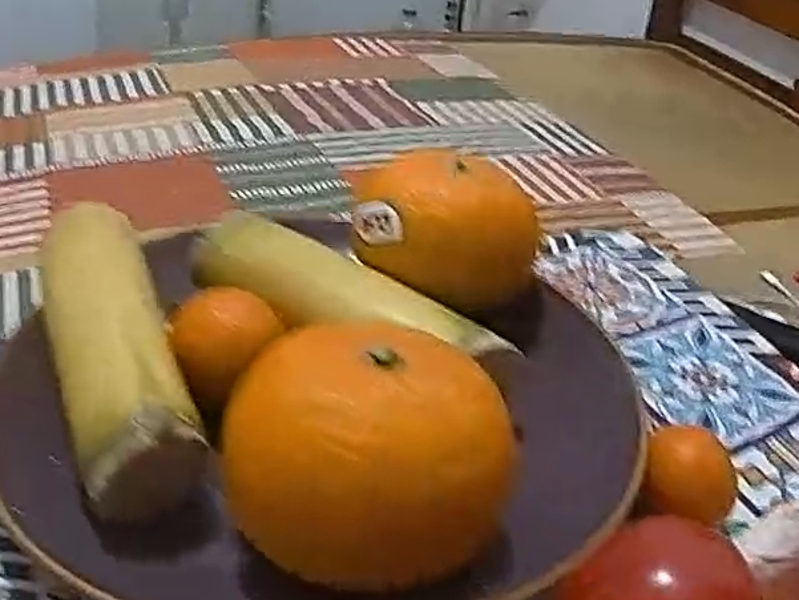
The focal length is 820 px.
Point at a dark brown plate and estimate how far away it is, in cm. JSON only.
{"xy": [184, 575], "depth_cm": 19.1}
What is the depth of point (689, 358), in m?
0.30
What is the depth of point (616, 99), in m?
1.18
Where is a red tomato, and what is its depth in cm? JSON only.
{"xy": [664, 563], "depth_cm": 16.0}
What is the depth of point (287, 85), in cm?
108.1
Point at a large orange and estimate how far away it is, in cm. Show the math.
Pixel: (367, 437)
Endpoints: (222, 456), (516, 456)
Size in the image = 516 - 222 = 294 px
Physical size ~ 6.4 cm
Depth = focal length * physical size / size in the image = 820 * 6.4 / 294 = 17.9 cm
